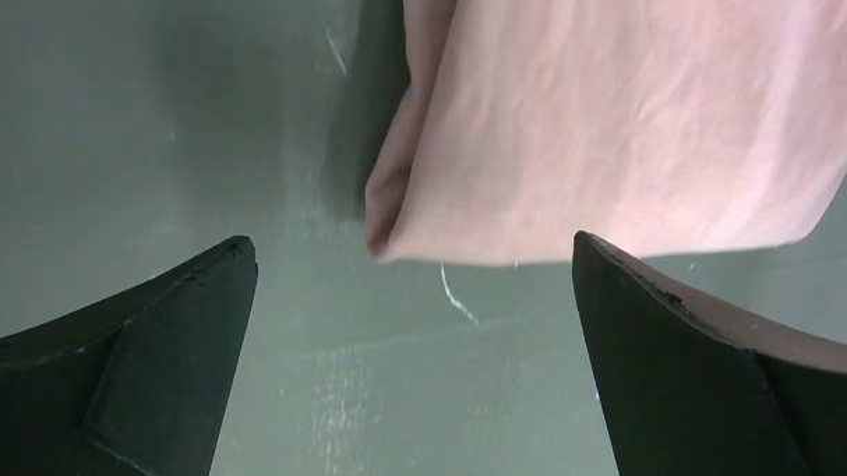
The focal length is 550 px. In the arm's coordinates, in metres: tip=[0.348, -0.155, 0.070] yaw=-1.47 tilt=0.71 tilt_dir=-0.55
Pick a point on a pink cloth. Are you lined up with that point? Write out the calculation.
Pink cloth: at (628, 6)
Spot straight below the gripper: (343, 188)
Gap right in the picture ≈ 0.087 m
Gap up in the picture ≈ 0.062 m
Picture right, in the arm's axes = (cos(yaw), sin(yaw)) = (cos(-1.47), sin(-1.47)) = (0.101, -0.995)
Picture up, in the arm's axes = (-sin(yaw), cos(yaw)) = (0.995, 0.101)
Move = gap right × picture right + gap up × picture up = 0.087 × (0.101, -0.995) + 0.062 × (0.995, 0.101) = (0.070, -0.080) m
New position = tip + move = (0.348, -0.155) + (0.070, -0.080) = (0.418, -0.235) m
Length of the move = √(0.070² + (-0.080)²) = 0.106 m
Lined up (within 0.02 m)? 0.106 ≥ 0.02, so no
